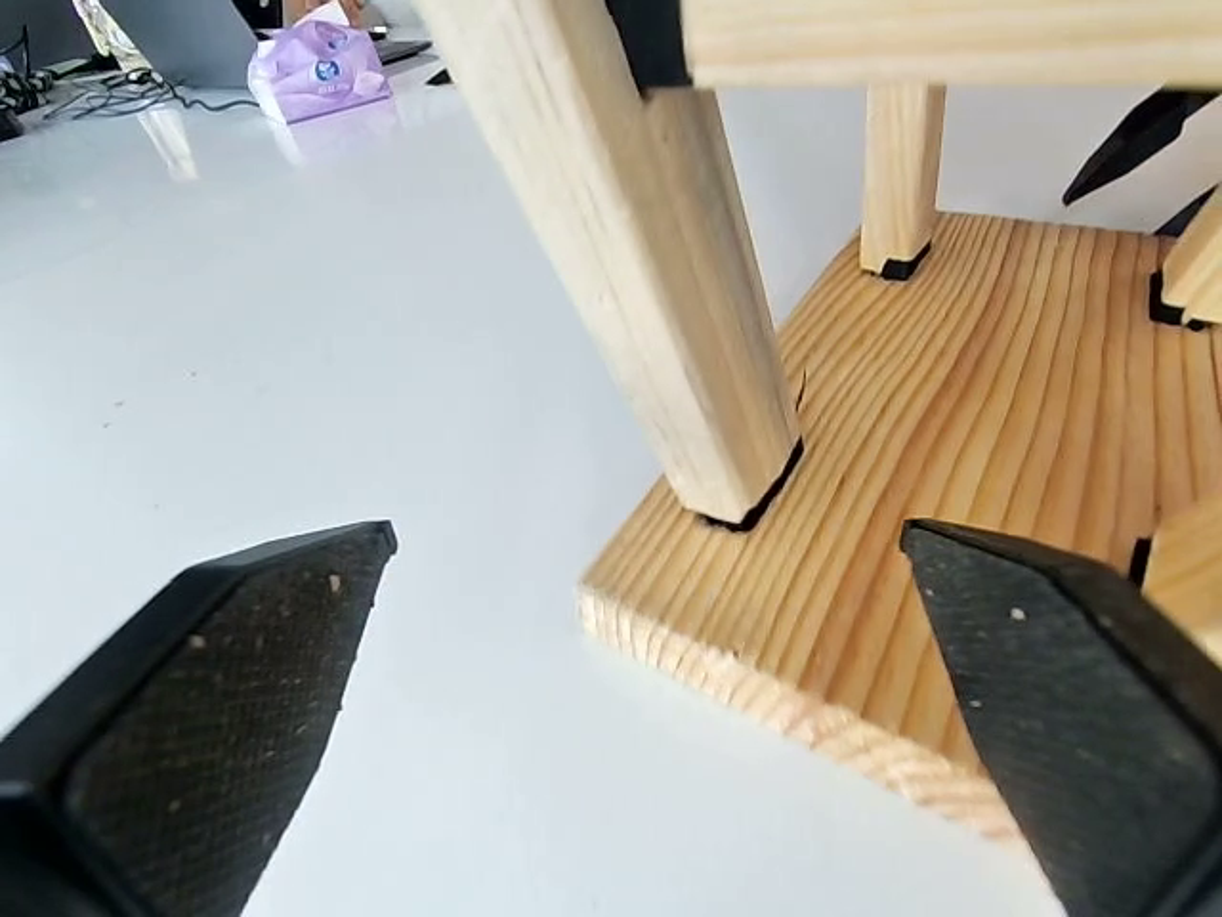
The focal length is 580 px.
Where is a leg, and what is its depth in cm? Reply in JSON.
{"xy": [621, 176], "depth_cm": 8.8}
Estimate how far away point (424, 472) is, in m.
0.21
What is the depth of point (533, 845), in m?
0.12
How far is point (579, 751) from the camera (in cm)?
13.8
